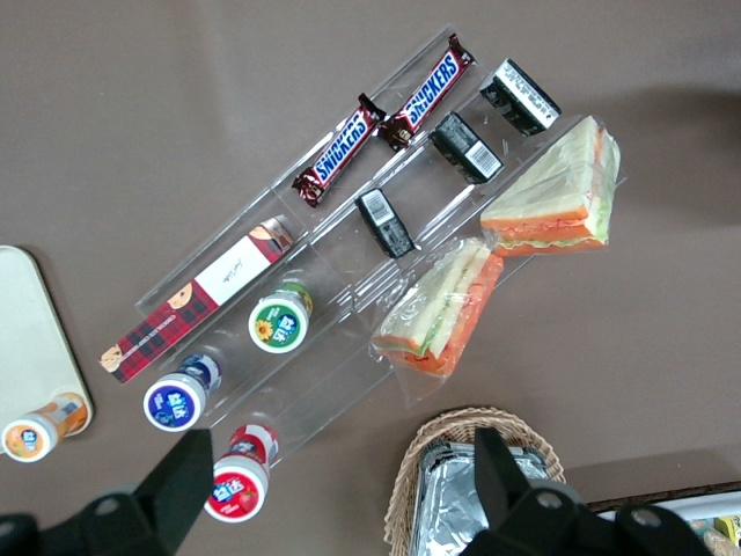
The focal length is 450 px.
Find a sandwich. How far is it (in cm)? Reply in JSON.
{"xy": [438, 306], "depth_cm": 36.9}
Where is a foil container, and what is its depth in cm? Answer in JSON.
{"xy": [450, 499], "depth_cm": 54.5}
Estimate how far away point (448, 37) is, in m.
0.533
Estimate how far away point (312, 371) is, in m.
0.607
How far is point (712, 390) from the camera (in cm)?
62.7
